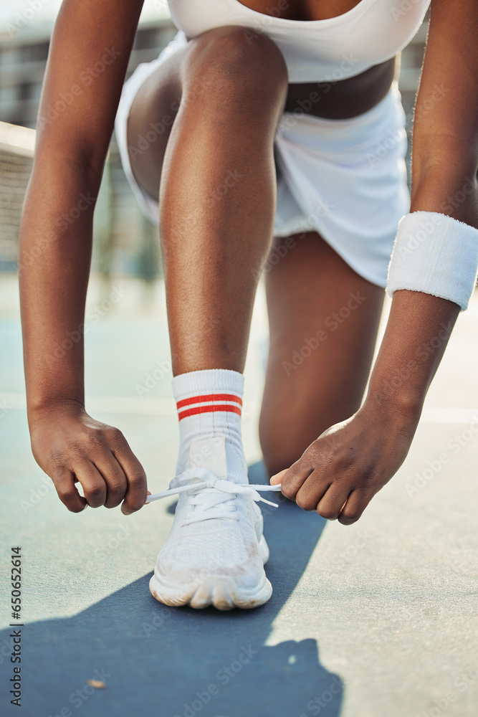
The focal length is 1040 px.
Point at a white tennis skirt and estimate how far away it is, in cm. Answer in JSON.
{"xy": [321, 175], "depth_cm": 144.5}
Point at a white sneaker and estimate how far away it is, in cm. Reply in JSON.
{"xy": [213, 538], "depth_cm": 92.0}
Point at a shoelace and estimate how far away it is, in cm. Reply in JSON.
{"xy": [211, 495], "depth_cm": 95.5}
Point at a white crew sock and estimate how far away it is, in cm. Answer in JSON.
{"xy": [211, 417], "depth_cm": 98.4}
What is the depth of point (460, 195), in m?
0.963
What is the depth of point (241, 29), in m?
1.103
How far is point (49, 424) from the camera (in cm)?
92.1
